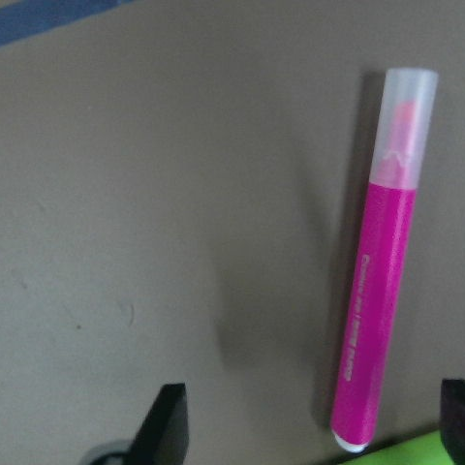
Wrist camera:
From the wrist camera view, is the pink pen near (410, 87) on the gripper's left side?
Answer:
No.
